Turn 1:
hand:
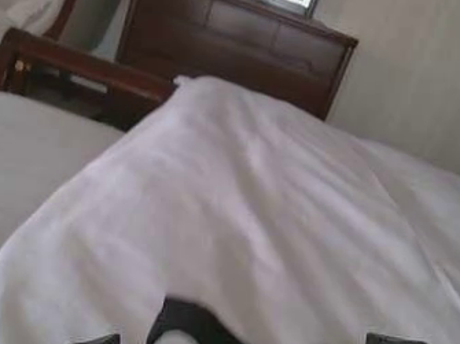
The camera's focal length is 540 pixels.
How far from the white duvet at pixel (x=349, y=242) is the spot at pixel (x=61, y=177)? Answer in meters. 0.54
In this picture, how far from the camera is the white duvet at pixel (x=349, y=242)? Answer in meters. 0.60
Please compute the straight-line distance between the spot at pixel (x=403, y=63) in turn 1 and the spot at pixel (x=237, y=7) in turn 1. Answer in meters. 1.12
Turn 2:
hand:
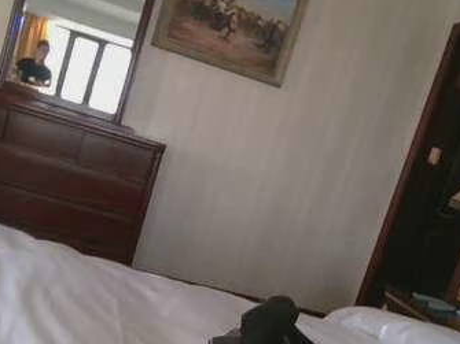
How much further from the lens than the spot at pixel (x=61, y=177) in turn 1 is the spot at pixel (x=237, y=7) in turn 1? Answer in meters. 1.88
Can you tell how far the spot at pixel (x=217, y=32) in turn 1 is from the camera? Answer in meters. 2.85
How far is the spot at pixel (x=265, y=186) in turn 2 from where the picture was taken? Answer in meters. 3.41
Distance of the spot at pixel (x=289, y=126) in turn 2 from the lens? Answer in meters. 3.40
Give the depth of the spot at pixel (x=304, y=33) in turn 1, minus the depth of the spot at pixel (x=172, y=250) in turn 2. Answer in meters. -0.49
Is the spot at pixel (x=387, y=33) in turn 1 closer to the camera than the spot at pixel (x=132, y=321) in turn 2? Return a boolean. False
